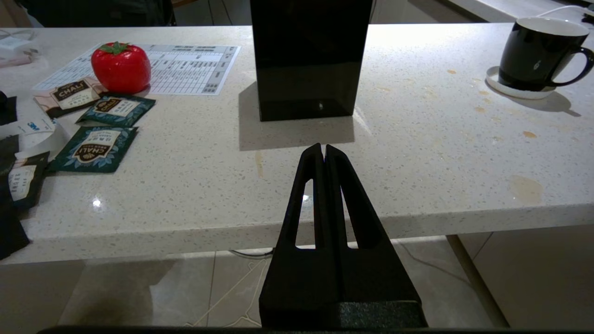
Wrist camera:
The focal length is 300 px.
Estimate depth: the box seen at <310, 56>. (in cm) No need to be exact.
About 37 cm from the camera.
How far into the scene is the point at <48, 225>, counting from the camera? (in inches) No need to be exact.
Maybe 11 in.
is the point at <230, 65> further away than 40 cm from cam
yes
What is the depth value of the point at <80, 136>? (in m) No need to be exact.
The point at <80, 136> sits about 0.38 m away.
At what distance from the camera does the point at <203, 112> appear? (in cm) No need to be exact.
44 cm, roughly.
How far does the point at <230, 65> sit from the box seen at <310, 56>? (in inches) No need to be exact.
Around 10 in.
